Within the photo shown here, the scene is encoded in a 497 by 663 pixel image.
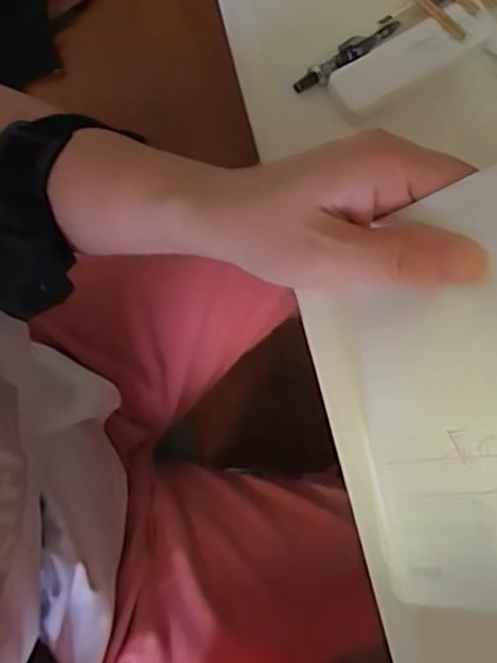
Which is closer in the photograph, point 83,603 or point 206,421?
point 83,603

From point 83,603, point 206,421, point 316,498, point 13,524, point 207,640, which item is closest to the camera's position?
point 13,524

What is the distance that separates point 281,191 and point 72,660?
0.371 meters

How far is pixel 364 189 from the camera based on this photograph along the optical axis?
231 millimetres

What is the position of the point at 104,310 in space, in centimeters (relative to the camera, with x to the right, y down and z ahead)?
(-11.4, -1.9, 55.1)

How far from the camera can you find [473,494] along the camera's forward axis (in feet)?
0.758

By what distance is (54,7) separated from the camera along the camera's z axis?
1061 mm

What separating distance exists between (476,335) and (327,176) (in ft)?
0.242

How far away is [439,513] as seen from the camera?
0.239m

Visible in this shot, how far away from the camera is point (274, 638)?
0.539 metres

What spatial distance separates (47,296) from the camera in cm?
31.6

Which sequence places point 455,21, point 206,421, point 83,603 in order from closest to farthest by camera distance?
point 455,21 < point 83,603 < point 206,421

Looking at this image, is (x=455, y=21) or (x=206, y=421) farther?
(x=206, y=421)

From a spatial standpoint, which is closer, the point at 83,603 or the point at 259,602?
the point at 83,603

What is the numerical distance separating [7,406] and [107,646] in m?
0.208

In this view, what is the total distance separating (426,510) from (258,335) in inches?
14.64

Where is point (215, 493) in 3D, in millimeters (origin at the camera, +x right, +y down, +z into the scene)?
(-26, 129, 585)

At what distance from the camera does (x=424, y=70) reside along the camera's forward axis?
287 millimetres

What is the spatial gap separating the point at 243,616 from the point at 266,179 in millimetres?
395

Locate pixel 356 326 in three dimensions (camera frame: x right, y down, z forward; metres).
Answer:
(0.042, -0.003, 0.262)

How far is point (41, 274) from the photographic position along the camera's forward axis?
0.314m

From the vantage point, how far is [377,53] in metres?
0.286

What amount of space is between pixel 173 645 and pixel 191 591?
36 millimetres
